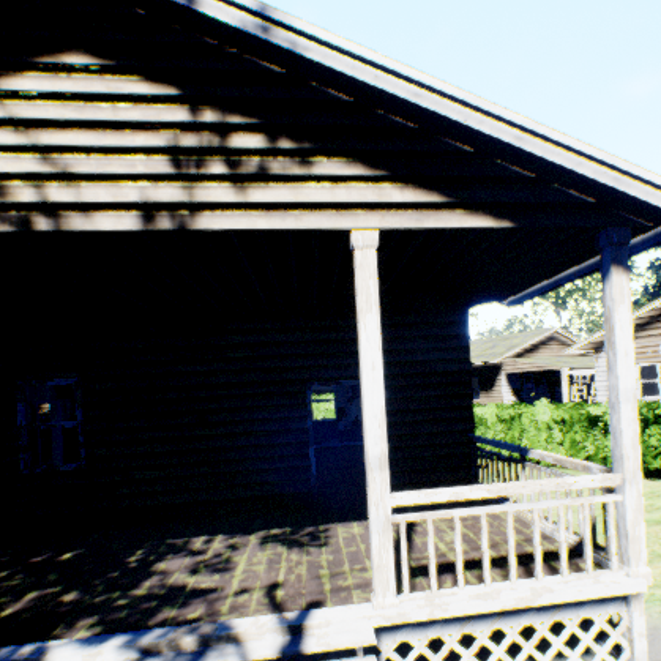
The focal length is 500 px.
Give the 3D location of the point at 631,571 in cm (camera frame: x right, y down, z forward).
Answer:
(292, 233, 437)

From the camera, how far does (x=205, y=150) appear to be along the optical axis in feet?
15.5

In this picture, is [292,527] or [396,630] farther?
[292,527]

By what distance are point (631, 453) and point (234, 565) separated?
4.70 meters

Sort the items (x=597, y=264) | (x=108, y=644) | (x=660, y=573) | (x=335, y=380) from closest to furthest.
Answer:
(x=108, y=644)
(x=597, y=264)
(x=660, y=573)
(x=335, y=380)

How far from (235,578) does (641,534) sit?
435 cm

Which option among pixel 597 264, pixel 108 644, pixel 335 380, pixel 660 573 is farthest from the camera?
pixel 335 380

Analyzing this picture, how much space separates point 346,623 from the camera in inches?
163

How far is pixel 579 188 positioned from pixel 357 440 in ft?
51.1

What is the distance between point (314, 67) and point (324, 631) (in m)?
4.71

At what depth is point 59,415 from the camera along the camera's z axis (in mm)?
14687

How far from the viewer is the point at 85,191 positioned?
183 inches

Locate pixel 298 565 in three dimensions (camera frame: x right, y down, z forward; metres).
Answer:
(-0.36, 2.83, 5.85)

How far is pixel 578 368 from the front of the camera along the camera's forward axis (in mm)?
27702

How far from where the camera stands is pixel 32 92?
15.5ft

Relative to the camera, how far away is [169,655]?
157 inches

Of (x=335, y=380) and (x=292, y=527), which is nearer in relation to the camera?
(x=292, y=527)

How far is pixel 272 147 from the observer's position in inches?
187

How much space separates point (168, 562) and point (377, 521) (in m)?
3.47

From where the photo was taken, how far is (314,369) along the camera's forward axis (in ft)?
31.2

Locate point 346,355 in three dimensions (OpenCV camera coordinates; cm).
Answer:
(34, 51, 956)

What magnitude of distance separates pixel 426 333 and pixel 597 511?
19.1 feet

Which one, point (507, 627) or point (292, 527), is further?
point (292, 527)
